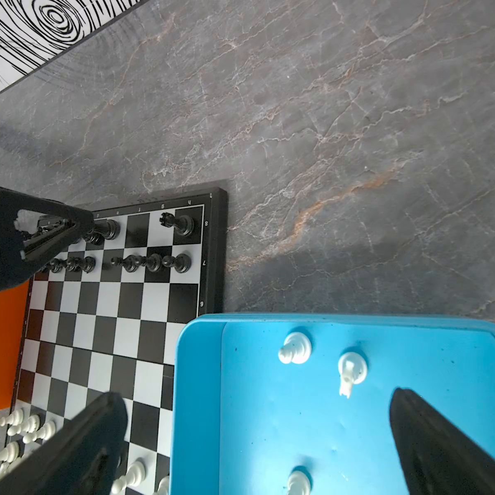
Do you know how far the fingertips are from the blue tray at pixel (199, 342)? Reply in plain English.
That's about 4.4 inches.
